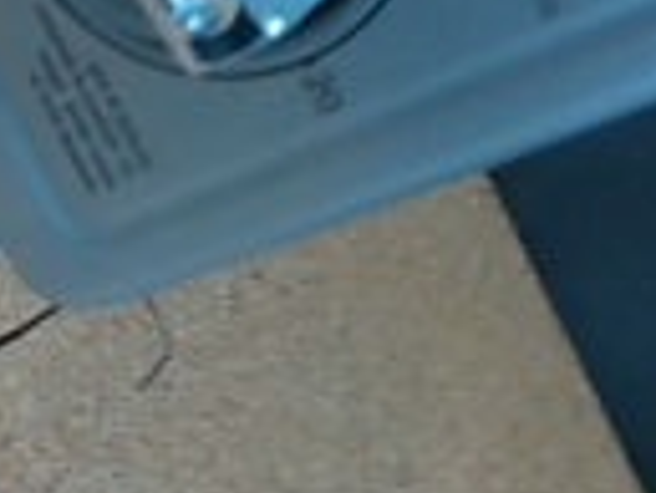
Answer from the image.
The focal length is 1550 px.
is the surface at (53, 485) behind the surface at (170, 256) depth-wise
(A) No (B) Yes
B
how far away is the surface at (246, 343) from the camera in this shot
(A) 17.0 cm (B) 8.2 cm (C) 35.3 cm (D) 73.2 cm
C
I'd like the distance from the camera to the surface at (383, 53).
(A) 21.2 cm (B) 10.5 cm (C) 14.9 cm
C
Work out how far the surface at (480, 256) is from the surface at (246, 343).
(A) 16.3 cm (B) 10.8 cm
A
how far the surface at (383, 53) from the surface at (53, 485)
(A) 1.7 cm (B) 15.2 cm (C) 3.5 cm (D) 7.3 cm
B
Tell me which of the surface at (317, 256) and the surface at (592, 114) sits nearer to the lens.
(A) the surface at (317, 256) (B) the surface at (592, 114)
B
